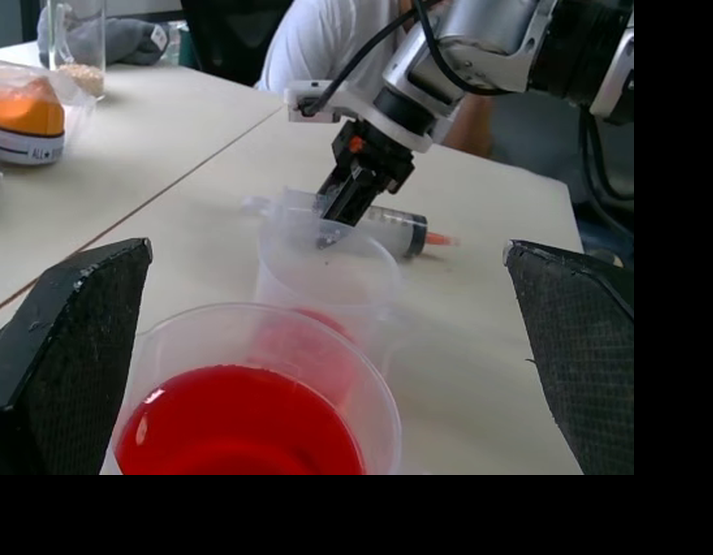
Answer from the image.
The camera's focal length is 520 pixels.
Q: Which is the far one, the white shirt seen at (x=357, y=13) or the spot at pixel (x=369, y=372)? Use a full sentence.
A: Out of the white shirt seen at (x=357, y=13) and the spot at pixel (x=369, y=372), the one further from the camera is the white shirt seen at (x=357, y=13).
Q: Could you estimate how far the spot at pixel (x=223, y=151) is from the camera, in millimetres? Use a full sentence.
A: The estimated depth of the spot at pixel (x=223, y=151) from the camera is 544 mm.
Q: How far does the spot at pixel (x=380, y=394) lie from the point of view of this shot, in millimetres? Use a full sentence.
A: Measured from the camera, the spot at pixel (x=380, y=394) is 186 mm away.
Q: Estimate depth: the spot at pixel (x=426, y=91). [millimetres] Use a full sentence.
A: The spot at pixel (x=426, y=91) is at a depth of 356 mm.
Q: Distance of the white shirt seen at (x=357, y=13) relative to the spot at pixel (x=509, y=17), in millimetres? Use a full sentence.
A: The actual distance between the spot at pixel (x=509, y=17) and the white shirt seen at (x=357, y=13) is close to 656 mm.
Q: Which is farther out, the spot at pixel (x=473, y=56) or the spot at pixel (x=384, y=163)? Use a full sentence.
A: Depth comparison of the spot at pixel (x=473, y=56) and the spot at pixel (x=384, y=163): the farther is the spot at pixel (x=384, y=163).
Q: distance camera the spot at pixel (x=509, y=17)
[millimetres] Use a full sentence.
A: The spot at pixel (x=509, y=17) sits 308 mm from the camera.
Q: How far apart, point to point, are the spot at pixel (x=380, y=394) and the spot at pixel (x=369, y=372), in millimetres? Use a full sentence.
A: As the crow flies, the spot at pixel (x=380, y=394) to the spot at pixel (x=369, y=372) is 9 mm.
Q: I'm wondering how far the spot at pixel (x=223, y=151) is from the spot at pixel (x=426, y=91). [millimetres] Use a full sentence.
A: In the real scene, the spot at pixel (x=426, y=91) and the spot at pixel (x=223, y=151) are separated by 258 mm, point to point.
